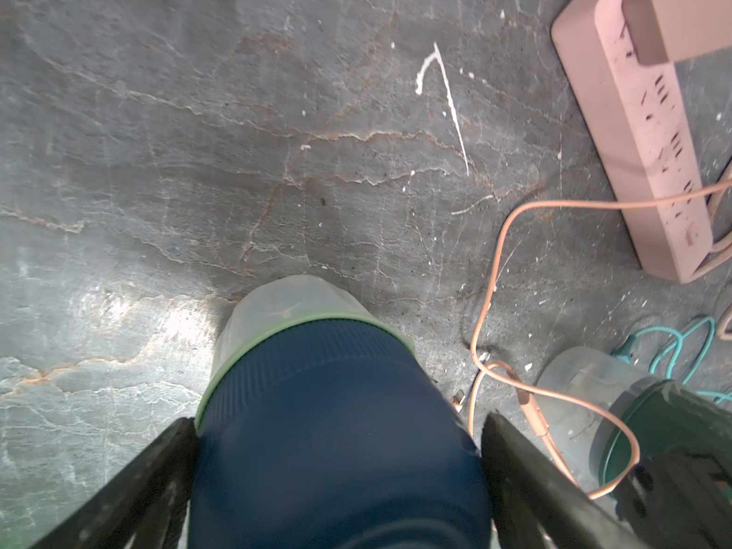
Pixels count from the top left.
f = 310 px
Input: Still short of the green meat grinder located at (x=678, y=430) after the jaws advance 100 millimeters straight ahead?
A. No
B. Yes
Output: A
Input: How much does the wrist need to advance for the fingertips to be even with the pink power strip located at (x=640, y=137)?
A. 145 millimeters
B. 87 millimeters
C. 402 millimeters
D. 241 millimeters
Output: A
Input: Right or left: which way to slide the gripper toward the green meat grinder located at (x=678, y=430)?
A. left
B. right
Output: B
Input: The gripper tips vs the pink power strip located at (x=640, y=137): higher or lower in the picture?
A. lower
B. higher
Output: A
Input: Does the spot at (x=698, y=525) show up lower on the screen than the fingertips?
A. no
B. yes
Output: B
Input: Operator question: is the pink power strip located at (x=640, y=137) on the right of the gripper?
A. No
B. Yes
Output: B
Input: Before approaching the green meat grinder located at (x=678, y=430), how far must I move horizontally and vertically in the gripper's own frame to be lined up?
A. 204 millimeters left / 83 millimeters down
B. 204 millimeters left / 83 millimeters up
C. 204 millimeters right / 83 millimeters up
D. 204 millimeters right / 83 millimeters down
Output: D
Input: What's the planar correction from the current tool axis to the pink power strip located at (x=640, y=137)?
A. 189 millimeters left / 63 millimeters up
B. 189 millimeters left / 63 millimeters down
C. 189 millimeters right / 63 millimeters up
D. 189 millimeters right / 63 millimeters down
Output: C
